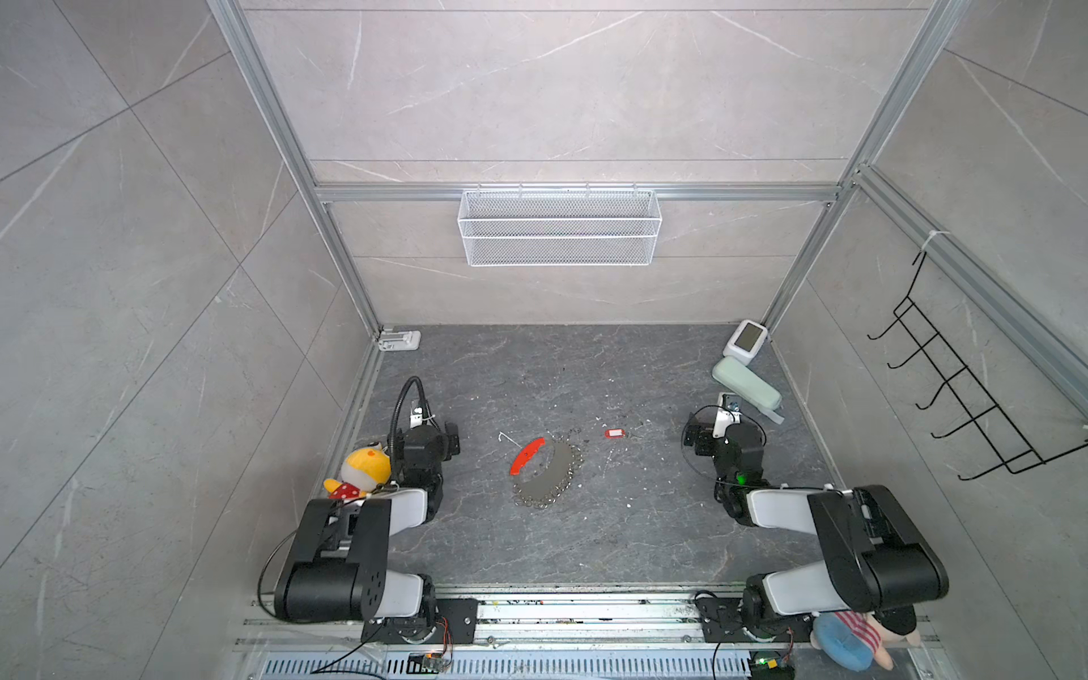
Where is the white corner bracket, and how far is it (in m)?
(391, 340), 1.177 m
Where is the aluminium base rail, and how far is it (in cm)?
(557, 637), 74.1 cm
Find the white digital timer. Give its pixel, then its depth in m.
(745, 342), 1.142 m
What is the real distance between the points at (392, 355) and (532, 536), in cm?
64.5
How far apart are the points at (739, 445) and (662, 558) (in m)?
0.292
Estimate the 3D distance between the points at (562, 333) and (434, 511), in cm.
66.5
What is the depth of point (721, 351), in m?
1.173
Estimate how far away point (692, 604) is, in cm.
77.5
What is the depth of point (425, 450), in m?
0.716
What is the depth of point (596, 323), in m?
1.249
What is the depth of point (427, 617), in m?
0.672
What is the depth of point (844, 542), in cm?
45.7
